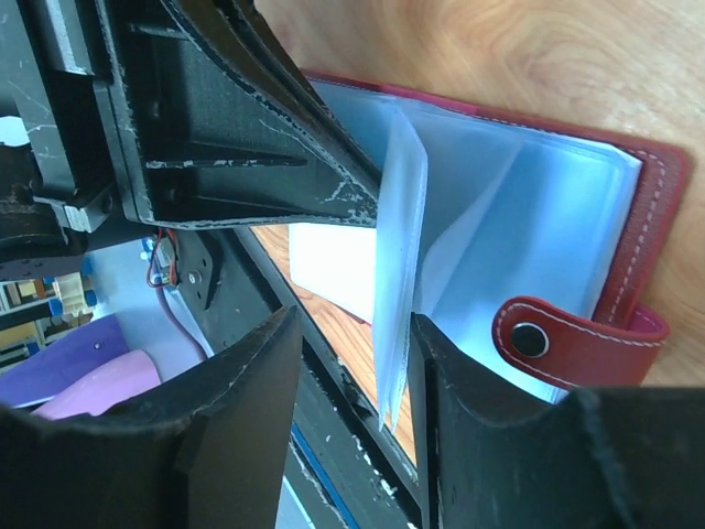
Which is closest to the camera between the spot at pixel (30,403) and the spot at pixel (145,83)?

The spot at pixel (145,83) is closer.

Determine whether the spot at pixel (530,28) is positioned at a distance of less than 5.6 cm from the camera.

No.

Which is closer to the camera if you compare the spot at pixel (694,349) and the spot at pixel (188,98)?

The spot at pixel (694,349) sits closer.

What's the distance from my viewpoint to the spot at pixel (662,197)? In cm, please.

11.0 cm, roughly.

Tell me the distance from the viewpoint to the spot at pixel (72,133). In cm, please.

Around 13.4 cm.

What's the as-the-crow-flies distance from the spot at pixel (145,83) to the spot at pixel (662,197)? In cm, please.

It's about 14.0 cm.

